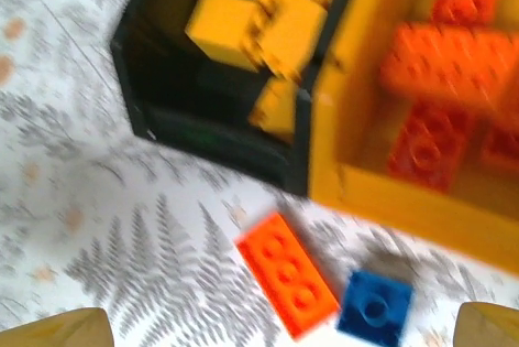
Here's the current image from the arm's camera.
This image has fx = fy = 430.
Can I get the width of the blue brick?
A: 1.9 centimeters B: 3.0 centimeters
B
